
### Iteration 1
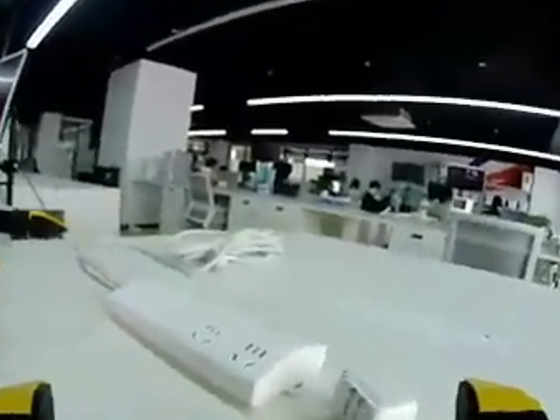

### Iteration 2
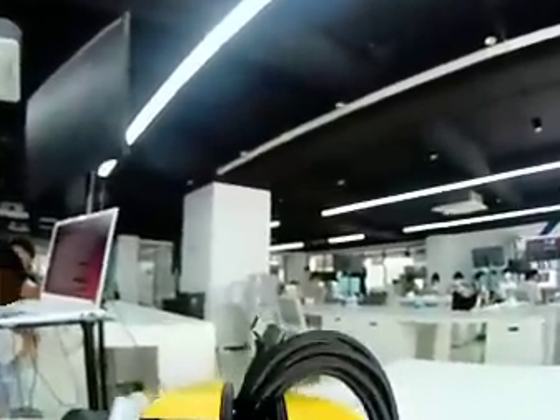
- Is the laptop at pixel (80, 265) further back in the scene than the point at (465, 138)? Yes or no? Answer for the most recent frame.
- no
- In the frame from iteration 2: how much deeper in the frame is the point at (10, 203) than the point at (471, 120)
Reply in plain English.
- The offset in depth of the point at (10, 203) relative to the point at (471, 120) is 1.20 meters.
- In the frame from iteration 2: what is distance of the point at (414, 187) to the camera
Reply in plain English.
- The point at (414, 187) is at a depth of 4.94 meters.
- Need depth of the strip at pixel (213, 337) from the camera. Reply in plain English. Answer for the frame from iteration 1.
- Measured from the camera, the strip at pixel (213, 337) is 0.26 meters away.
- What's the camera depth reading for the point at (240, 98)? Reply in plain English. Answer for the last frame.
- The camera's distance to the point at (240, 98) comes out to 3.37 meters.
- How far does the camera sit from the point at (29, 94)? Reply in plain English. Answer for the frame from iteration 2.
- The z-distance from the camera to the point at (29, 94) is 2.78 meters.
